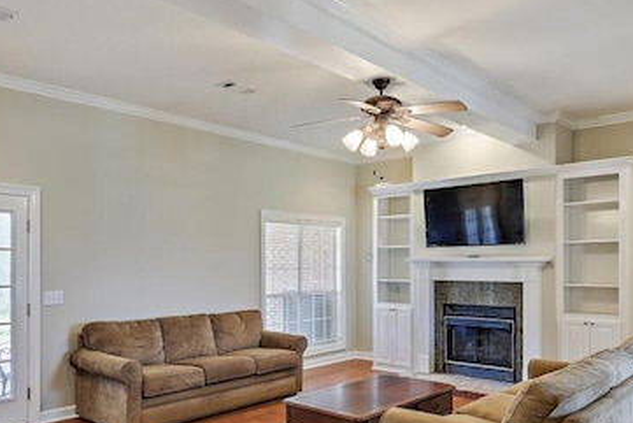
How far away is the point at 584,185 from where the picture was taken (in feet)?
19.5

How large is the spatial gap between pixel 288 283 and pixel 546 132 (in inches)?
141

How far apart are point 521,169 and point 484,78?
1.62 m

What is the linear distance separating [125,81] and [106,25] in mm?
1164

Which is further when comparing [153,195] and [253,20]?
[153,195]

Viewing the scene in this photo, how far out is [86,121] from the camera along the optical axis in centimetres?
533

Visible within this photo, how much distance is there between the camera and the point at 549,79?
4.85m

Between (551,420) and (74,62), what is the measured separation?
13.8 ft

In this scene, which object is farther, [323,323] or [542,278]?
[323,323]

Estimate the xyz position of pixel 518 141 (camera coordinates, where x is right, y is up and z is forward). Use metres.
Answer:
(2.15, 0.73, 5.94)

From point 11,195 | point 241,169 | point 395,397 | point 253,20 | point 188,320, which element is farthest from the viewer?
point 241,169

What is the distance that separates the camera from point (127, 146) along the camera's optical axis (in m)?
5.61

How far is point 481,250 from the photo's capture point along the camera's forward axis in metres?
6.36

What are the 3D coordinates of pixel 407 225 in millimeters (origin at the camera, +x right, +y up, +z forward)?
(1264, -215, 7611)

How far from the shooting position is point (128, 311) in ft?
18.0

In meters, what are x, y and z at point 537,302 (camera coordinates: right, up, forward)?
(2.40, -1.00, 5.86)

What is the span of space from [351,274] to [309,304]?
915 mm

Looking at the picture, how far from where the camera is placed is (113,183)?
215 inches

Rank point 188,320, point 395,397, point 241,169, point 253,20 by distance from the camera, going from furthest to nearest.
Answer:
point 241,169 > point 188,320 > point 395,397 > point 253,20

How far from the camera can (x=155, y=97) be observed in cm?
539

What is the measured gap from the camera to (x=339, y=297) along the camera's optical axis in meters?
7.95

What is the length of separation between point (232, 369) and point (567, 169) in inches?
157

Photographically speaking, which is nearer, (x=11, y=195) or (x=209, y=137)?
(x=11, y=195)
